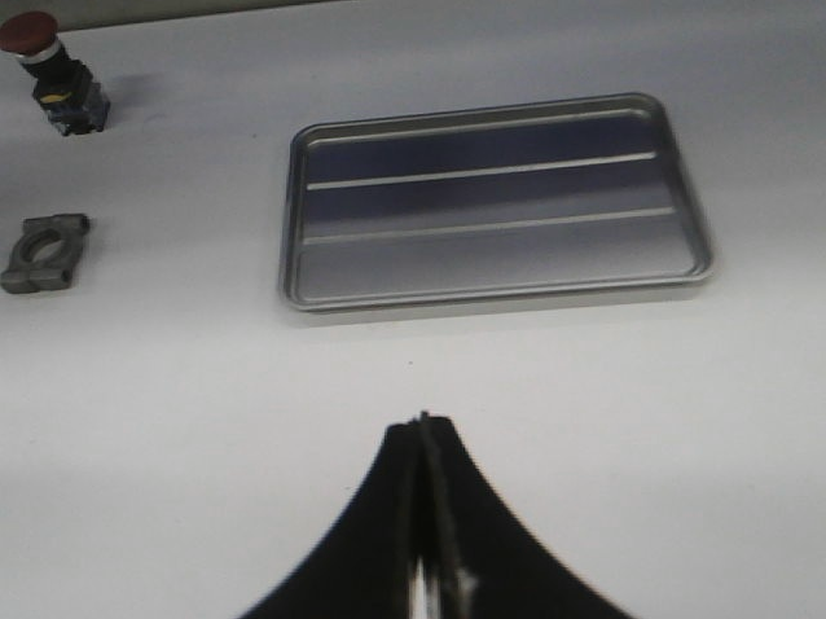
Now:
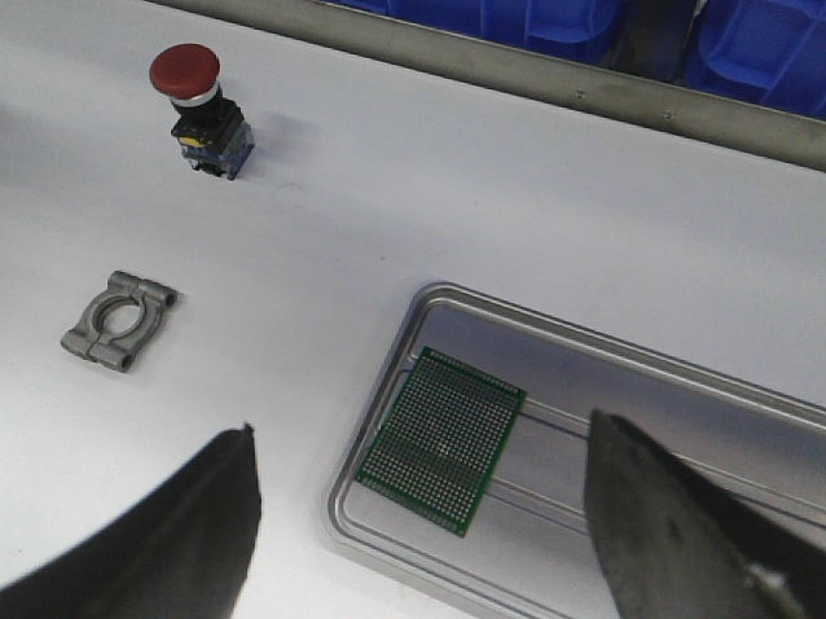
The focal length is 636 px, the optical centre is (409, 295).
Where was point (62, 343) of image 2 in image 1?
[3, 284]
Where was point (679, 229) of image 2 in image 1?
[472, 39]
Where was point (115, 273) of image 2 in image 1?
[27, 221]
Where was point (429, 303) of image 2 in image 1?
[306, 148]
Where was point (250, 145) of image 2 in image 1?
[107, 102]
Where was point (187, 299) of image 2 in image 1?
[99, 222]
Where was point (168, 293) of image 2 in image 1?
[81, 218]
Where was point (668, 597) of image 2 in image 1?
on the gripper
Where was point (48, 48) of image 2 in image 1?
out of view
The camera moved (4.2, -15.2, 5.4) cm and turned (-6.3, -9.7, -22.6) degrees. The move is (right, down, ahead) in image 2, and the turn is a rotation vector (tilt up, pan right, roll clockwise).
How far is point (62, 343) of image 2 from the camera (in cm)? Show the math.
In image 1: (3, 284)
Lens distortion: small
Without the rotation = (3, 284) rotated by (6.3, 9.7, 22.6) degrees = (178, 93)
Disparity in y = 93 - 343 = -250 px
Pixels from centre = 93 - 295 = -202 px
Depth = (focal length * move down - pixels from centre * move ahead) / disparity = (636 * (-15.2) - (-202) * 5.4) / (-250) = (-9667.2 - (-1090.8)) / (-250) = -8576.4 / (-250) = 34.3 cm
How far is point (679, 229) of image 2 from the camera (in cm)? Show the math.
In image 1: (472, 39)
Lens distortion: small
Without the rotation = (472, 39) rotated by (6.3, 9.7, 22.6) degrees = (706, 12)
Disparity in y = 12 - 229 = -217 px
Pixels from centre = 12 - 295 = -283 px
Depth = (focal length * move down - pixels from centre * move ahead) / disparity = (636 * (-15.2) - (-283) * 5.4) / (-217) = (-9667.2 - (-1528.2)) / (-217) = -8139 / (-217) = 37.5 cm
